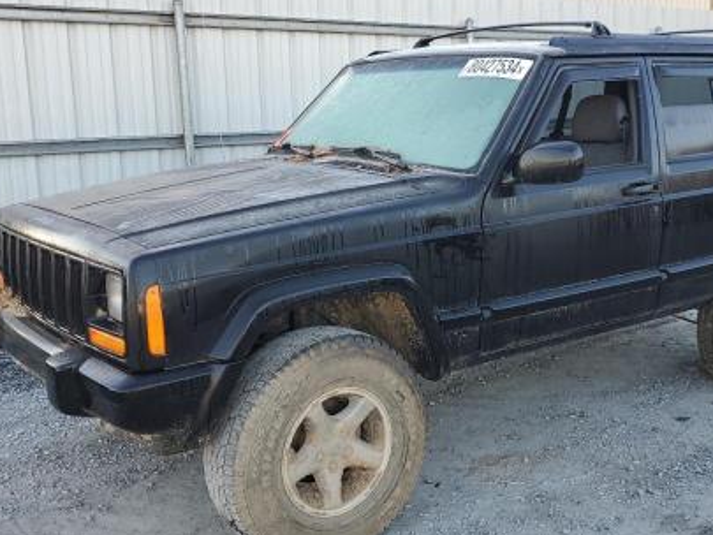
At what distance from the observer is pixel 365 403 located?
330 centimetres

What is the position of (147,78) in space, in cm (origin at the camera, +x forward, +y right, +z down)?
(752, -175, -159)

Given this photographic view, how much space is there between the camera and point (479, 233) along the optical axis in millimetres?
3567

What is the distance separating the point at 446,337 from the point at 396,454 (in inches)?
20.7

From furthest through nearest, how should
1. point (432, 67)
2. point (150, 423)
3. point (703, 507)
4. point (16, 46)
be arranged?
point (16, 46) > point (432, 67) > point (703, 507) > point (150, 423)

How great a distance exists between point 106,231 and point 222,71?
499 centimetres

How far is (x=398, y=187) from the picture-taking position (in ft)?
11.6

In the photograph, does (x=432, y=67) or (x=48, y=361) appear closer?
(x=48, y=361)

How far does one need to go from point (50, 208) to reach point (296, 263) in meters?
1.21

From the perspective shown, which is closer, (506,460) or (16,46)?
(506,460)

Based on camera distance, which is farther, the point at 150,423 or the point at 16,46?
the point at 16,46

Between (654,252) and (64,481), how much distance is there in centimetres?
297

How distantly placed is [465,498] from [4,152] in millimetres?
4884

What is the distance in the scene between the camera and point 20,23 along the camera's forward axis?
693 cm

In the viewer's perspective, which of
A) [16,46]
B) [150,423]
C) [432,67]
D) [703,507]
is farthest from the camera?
[16,46]

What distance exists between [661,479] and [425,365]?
1259mm

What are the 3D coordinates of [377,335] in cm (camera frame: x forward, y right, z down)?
(364, 9, 28)

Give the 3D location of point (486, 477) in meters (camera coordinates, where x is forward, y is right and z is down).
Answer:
(3.93, 0.60, 0.96)

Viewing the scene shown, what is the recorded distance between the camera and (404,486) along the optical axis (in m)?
3.43

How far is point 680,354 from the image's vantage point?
18.3 ft

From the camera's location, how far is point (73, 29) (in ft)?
23.4

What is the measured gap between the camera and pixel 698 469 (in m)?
3.93

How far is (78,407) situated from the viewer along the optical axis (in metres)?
3.09
